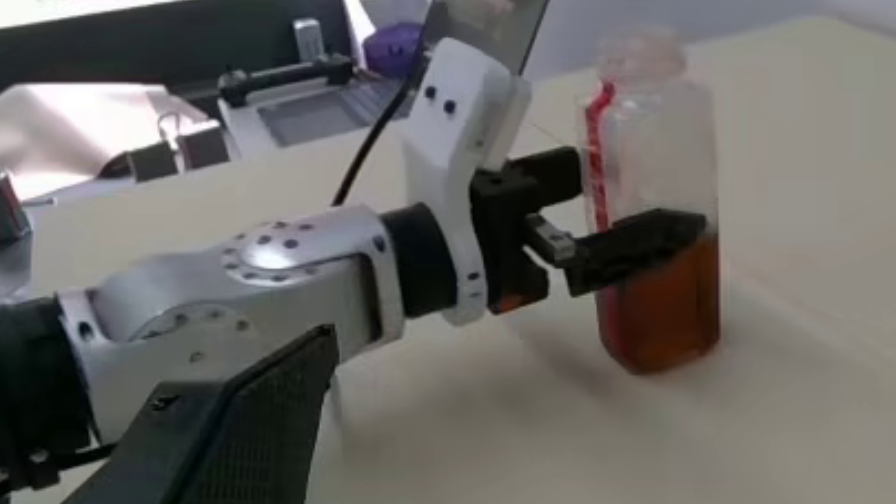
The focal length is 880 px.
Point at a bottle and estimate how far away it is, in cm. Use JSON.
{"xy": [646, 129], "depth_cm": 35.6}
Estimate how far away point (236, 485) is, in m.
0.07
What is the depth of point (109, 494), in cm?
6.6
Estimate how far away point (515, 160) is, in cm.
38.6
